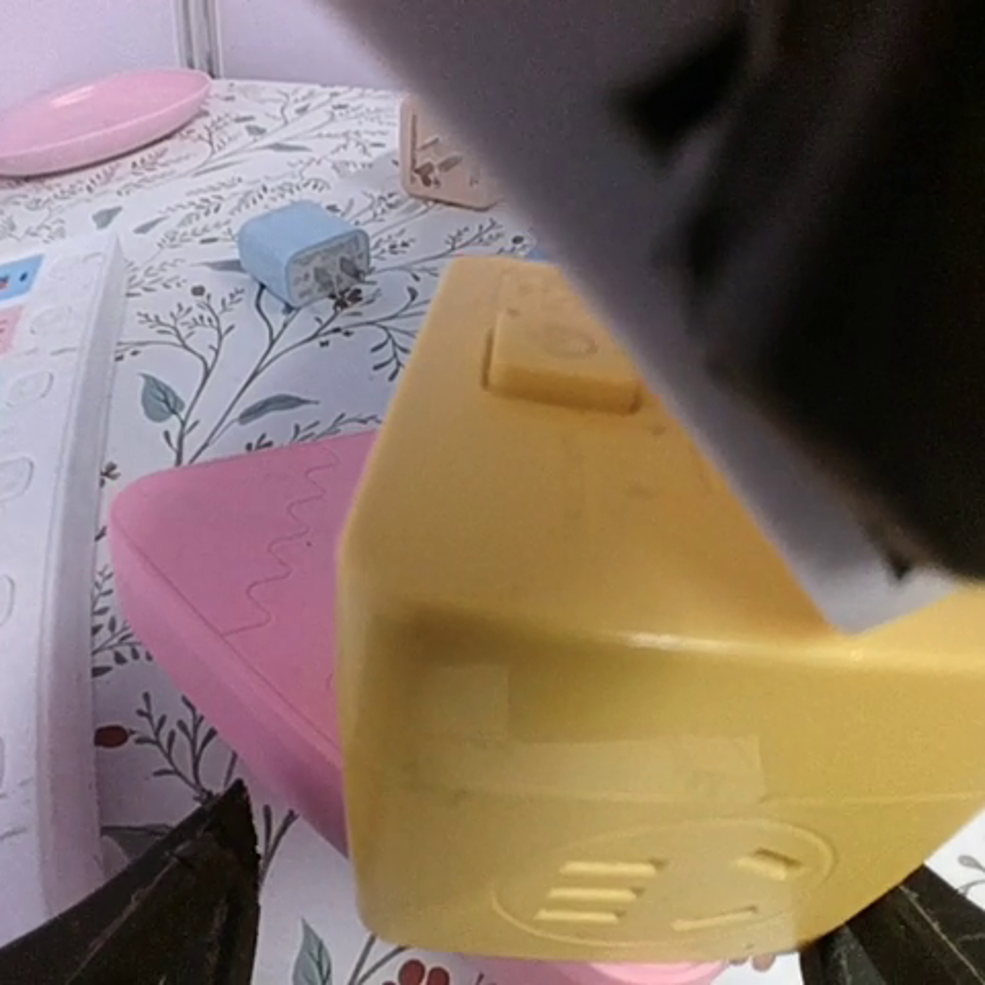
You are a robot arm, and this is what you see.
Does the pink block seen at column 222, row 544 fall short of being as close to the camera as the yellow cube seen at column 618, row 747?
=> yes
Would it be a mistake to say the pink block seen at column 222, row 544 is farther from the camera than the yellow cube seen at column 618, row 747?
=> no
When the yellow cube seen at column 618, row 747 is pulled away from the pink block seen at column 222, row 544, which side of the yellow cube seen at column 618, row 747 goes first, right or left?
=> right
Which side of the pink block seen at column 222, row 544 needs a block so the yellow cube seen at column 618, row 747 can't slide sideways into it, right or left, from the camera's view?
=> right
